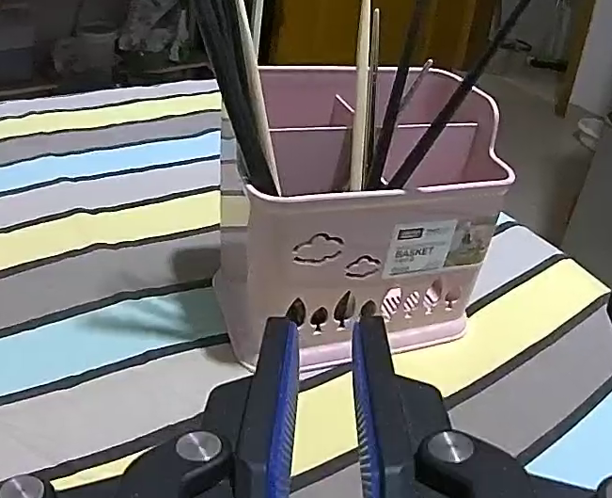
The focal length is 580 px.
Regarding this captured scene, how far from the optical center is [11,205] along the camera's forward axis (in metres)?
0.406

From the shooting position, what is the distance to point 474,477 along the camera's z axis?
7.4 cm

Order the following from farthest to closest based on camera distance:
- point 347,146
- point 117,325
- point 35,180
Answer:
point 35,180, point 117,325, point 347,146

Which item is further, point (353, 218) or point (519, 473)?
point (353, 218)

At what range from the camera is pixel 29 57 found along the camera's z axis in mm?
1380

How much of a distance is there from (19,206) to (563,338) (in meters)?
0.403

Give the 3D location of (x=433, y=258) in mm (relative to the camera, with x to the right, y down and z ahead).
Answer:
(69, 6, 308)

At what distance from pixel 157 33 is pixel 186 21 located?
0.349ft

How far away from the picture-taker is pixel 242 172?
0.276 m

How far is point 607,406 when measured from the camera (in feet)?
1.007

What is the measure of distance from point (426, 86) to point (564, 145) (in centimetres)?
252.3

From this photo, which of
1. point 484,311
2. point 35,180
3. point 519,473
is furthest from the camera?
point 35,180

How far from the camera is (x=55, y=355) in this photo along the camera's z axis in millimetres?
298

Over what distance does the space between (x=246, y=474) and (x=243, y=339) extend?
0.774 feet

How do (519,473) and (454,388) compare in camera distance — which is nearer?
(519,473)

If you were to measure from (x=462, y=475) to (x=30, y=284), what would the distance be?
329mm

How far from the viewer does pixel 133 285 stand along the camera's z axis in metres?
0.355

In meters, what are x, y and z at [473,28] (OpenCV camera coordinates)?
(0.991, -1.288, 3.143)

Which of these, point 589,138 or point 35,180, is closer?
point 35,180

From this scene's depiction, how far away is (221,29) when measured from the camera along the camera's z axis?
0.228 m

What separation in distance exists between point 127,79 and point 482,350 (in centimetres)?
135.4

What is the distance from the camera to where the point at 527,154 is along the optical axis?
2381 mm

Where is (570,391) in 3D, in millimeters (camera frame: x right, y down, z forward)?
(157, 89, 315)
